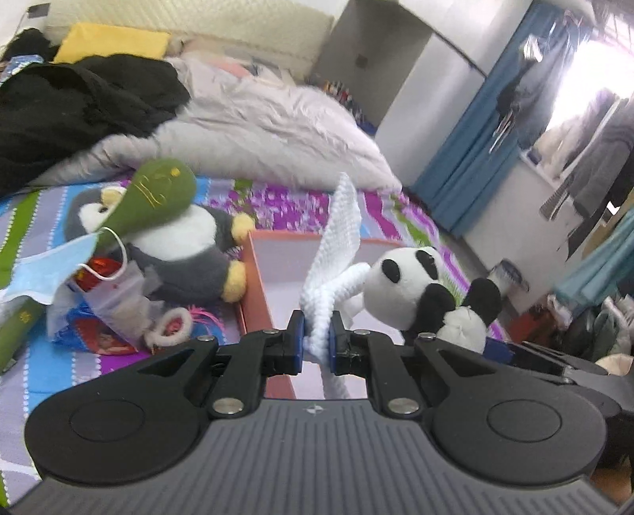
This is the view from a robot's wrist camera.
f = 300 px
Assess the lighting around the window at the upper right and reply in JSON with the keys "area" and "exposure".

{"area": "window at upper right", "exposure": "overexposed"}

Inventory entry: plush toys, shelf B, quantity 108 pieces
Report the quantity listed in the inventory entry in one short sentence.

The listed quantity is 108 pieces.

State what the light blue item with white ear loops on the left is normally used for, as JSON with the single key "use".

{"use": "covering the nose and mouth"}

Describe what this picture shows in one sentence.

A black gripper holds a white knitted item above an open pink box on a bed, with plush toys and bedding around it and clothes hanging by a bright window.

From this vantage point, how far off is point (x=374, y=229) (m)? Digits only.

0.80

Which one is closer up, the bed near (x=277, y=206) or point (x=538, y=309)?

bed near (x=277, y=206)

